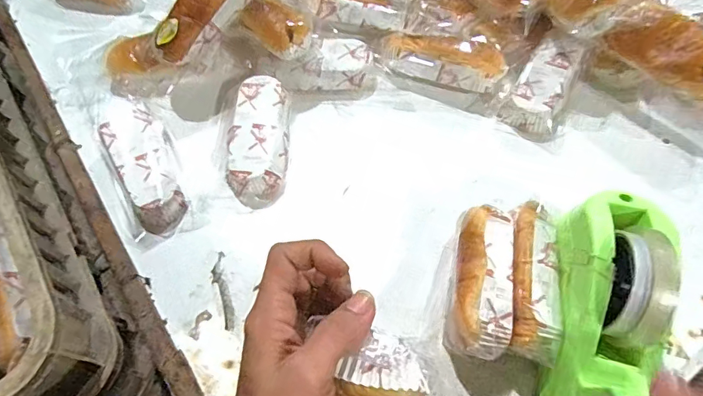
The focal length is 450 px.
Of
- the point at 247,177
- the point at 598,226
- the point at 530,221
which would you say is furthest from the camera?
the point at 247,177

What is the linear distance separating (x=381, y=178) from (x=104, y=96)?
376 millimetres

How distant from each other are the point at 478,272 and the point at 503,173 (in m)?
0.170

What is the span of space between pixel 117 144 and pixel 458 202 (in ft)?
1.276

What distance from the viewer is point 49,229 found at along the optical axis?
0.426 metres

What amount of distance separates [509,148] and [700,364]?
27.0cm

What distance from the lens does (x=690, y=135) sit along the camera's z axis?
559 millimetres

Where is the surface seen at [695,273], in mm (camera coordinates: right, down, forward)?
(346, 76, 480)

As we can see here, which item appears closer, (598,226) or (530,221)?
(598,226)

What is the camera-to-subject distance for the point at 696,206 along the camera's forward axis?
51.7cm

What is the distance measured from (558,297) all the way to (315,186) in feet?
0.867

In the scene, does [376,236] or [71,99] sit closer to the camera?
[376,236]

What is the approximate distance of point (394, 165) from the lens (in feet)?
1.738

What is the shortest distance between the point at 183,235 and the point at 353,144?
0.222 meters

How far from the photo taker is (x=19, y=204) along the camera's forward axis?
0.353 metres

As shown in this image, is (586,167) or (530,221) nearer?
(530,221)

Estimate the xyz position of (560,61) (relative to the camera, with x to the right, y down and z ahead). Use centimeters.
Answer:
(24.8, -16.4, 55.3)

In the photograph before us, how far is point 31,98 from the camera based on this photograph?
1.897ft

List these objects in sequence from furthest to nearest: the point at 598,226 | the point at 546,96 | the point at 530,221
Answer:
the point at 546,96, the point at 530,221, the point at 598,226

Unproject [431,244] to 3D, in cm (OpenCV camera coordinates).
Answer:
(8.4, 4.9, 48.5)

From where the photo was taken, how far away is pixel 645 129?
1.857 ft

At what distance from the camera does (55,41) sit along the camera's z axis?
568mm

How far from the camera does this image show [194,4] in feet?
1.650
